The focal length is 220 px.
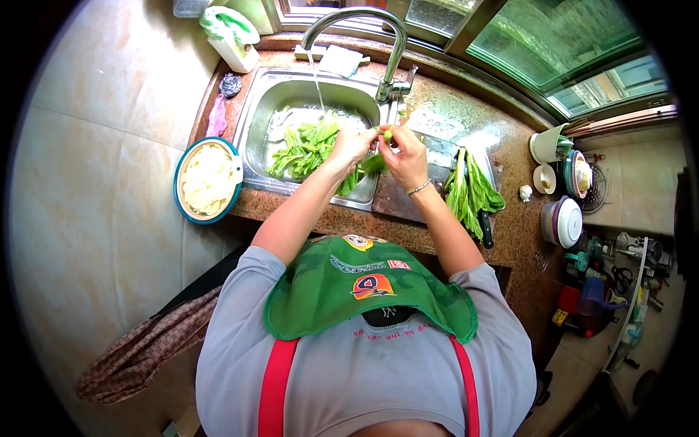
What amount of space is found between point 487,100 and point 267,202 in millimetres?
767

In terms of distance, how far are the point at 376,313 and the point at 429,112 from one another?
1.863 feet

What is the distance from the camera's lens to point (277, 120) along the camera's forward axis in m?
0.71

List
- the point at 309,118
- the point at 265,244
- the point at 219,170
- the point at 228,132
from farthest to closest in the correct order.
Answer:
the point at 309,118
the point at 228,132
the point at 219,170
the point at 265,244

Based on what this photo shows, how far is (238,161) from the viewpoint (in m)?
0.48

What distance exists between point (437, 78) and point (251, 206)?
673 mm

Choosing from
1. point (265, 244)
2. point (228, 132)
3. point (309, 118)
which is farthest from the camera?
point (309, 118)

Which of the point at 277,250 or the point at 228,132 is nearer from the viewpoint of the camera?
the point at 277,250

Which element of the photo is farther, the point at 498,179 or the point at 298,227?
the point at 498,179

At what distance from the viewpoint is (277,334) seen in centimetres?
19.7

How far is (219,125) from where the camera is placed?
0.53m

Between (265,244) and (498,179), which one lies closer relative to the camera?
(265,244)

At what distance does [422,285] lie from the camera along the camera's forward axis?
286 mm

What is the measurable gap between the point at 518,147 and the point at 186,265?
120.5cm

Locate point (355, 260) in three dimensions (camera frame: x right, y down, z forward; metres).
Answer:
(0.007, 0.065, 0.378)

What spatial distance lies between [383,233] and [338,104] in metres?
0.47

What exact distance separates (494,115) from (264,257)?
78.1cm

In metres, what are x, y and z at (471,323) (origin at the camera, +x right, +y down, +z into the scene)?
(0.145, 0.123, 0.221)

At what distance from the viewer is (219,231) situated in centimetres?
83.3

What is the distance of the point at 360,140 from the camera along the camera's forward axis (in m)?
0.37

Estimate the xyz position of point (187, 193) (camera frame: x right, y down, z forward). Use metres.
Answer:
(-0.451, -0.079, 0.488)

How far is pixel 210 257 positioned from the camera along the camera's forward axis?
75.0cm

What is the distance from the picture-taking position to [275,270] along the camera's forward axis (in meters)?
0.33
